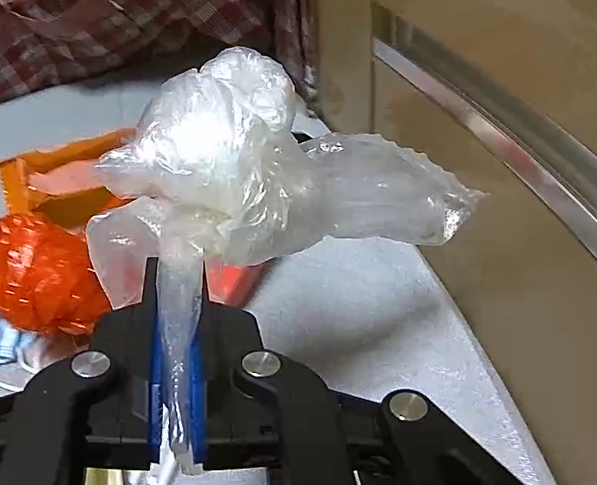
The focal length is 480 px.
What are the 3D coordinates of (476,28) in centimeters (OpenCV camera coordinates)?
(9.0, -9.4, 20.0)

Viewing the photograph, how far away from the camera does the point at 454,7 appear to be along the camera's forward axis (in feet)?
0.680

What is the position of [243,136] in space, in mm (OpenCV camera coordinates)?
(-15, -29, 129)

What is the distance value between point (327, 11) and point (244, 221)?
0.273 metres

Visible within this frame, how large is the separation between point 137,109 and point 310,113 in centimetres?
18.7

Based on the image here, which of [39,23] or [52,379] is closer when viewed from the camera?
[52,379]

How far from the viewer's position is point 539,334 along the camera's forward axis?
220 mm

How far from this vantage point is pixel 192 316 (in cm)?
9.9

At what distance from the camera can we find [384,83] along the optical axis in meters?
0.304

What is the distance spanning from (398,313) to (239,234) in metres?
0.185

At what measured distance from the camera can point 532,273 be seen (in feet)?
0.714

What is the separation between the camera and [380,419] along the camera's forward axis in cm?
7.8

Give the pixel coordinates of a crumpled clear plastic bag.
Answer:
(250, 161)

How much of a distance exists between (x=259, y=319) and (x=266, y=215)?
171 millimetres

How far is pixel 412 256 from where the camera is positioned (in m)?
0.319

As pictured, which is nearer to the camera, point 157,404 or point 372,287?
point 157,404

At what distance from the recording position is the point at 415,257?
1.047 ft

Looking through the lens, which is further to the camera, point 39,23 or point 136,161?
point 39,23
